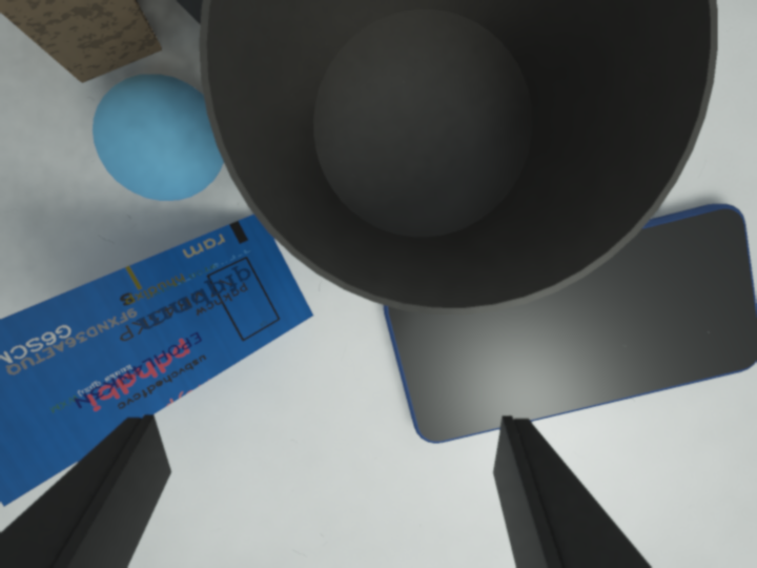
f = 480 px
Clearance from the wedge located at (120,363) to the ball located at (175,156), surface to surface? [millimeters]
14 mm
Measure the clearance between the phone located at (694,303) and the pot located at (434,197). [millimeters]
12 mm
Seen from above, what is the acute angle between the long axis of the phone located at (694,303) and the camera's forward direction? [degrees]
73°
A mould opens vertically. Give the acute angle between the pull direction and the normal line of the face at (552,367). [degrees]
0°
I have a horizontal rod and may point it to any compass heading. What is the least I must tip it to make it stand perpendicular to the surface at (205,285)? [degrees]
49°
